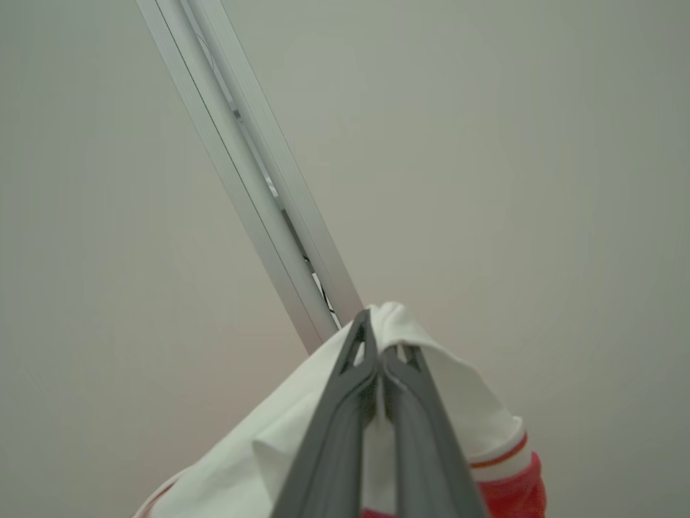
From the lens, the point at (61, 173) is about 14.8 inches away.
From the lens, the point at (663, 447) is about 10.9 inches away.
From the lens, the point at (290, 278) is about 13.8 inches away.
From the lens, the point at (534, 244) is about 11.7 inches away.
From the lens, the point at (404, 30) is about 12.5 inches away.
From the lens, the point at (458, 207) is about 12.3 inches away.
